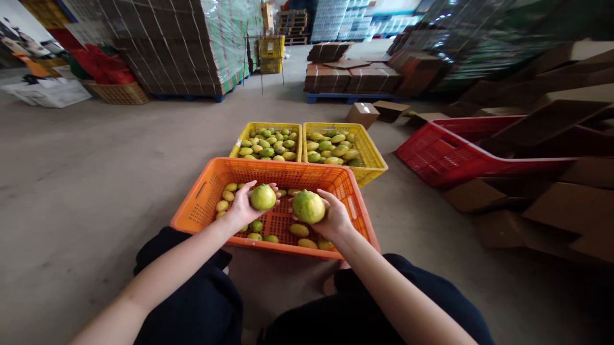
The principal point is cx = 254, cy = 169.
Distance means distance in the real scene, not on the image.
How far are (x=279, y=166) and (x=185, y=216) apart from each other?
1.466 ft

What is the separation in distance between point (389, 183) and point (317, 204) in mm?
888

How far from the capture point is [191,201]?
566 millimetres

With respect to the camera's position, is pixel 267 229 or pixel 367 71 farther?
pixel 367 71

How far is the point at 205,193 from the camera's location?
656mm

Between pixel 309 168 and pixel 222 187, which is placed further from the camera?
pixel 222 187

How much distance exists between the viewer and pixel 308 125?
973 millimetres

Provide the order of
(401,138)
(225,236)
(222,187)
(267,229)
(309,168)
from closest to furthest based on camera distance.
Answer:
(225,236) → (309,168) → (267,229) → (222,187) → (401,138)

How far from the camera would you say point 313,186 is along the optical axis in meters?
0.810

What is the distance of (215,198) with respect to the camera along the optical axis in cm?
76.5

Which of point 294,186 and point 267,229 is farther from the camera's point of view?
point 294,186

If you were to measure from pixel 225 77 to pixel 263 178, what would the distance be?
172.6cm

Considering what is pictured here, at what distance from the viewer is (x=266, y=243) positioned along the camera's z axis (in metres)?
0.420

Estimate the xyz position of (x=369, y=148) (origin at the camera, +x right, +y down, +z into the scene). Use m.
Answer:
(0.620, -0.147, 0.820)

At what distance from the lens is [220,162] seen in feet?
2.325

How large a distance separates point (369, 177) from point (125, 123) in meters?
2.287

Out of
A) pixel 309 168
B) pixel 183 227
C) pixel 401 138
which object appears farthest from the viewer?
pixel 401 138

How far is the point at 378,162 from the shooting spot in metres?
0.721

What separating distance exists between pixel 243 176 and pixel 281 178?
0.672ft

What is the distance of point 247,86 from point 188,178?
214.4 cm

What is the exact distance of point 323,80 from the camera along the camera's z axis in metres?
1.530

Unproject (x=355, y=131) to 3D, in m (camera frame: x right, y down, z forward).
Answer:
(0.641, -0.318, 0.965)

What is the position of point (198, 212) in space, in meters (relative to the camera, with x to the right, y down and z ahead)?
(-0.230, 0.237, 0.623)
